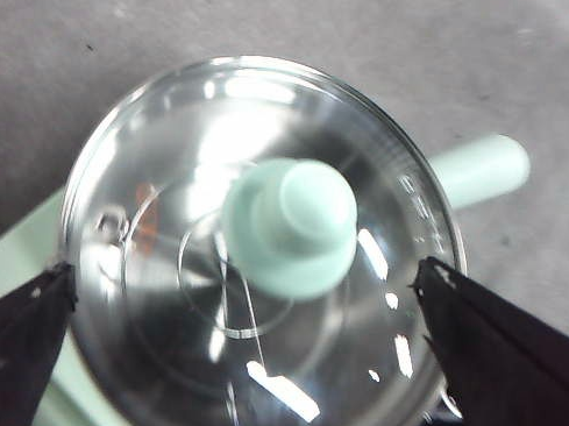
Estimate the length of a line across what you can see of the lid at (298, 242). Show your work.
True size ≈ 15.3 cm
Opposite edges: (63, 242), (460, 242)
Apparent size = 460 - 63 = 397 px
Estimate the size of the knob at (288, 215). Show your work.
True size ≈ 4.7 cm
Opposite edges: (286, 299), (291, 159)
Apparent size = √((291 - 286)² + (299 - 159)²) = 140 px
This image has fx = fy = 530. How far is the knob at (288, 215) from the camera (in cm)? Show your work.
Distance from the camera = focal length · true size / apparent size = 530 · 4.7 / 140 = 17.8 cm
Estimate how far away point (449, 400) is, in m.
0.264
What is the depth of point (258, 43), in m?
0.420
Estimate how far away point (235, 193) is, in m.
0.185
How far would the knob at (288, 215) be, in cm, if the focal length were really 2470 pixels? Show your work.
Distance from the camera = focal length · true size / apparent size = 2470 · 4.7 / 140 = 82.9 cm
